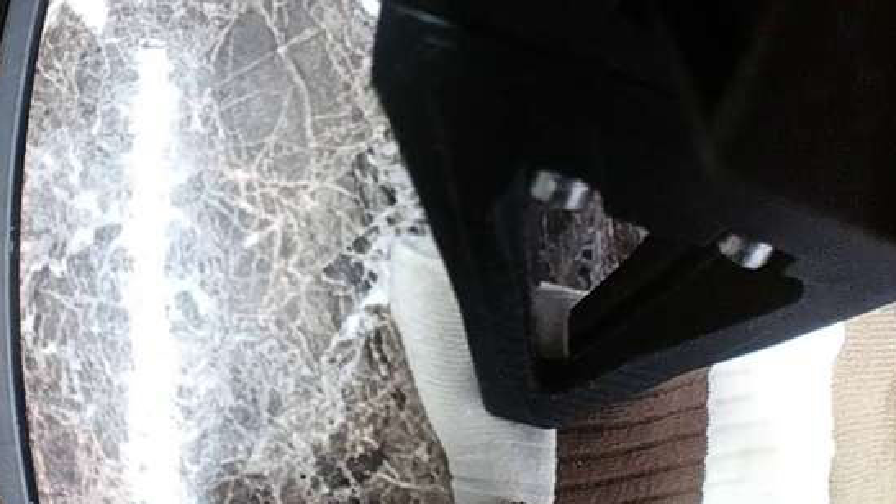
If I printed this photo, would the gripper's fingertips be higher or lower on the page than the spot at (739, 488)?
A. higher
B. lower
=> A. higher
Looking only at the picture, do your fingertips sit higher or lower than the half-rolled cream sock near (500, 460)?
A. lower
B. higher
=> B. higher
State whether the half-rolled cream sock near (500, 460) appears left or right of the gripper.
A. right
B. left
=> A. right
